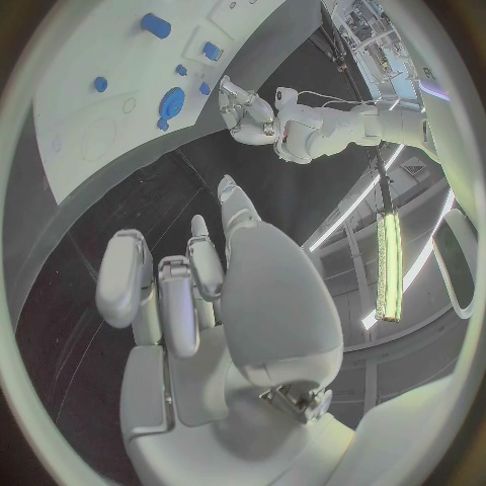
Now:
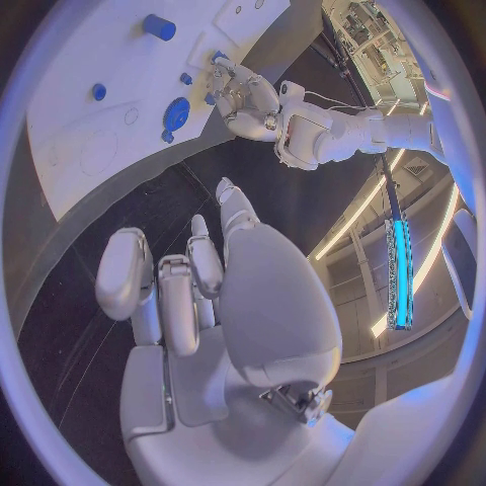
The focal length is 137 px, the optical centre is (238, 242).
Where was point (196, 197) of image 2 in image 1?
[191, 185]
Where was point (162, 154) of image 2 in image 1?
[157, 141]
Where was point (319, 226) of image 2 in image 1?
[313, 217]
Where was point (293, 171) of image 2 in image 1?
[288, 164]
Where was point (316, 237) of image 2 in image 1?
[309, 228]
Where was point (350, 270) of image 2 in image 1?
[343, 263]
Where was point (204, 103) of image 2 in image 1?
[198, 93]
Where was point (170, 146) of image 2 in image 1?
[165, 133]
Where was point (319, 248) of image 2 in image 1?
[313, 240]
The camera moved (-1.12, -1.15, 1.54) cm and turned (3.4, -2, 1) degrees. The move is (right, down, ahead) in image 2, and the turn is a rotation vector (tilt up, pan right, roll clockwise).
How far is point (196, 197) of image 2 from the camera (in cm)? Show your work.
In image 1: (191, 185)
Lens distortion: too large to triangulate
Depth by eye ≈ 91.0 cm
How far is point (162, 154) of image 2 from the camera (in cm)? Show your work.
In image 1: (157, 141)
Lens distortion: too large to triangulate
Depth by eye ≈ 29.1 cm
